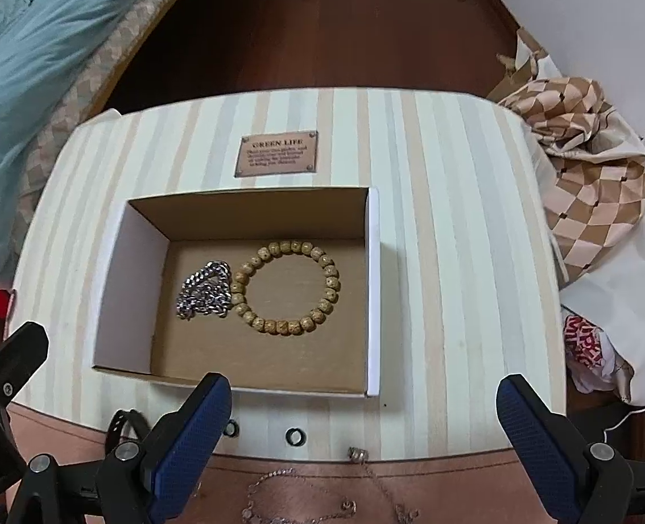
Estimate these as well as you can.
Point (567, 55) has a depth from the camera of 70.6 cm.
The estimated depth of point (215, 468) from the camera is 21.9 cm.
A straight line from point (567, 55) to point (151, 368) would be 118.1 cm long.
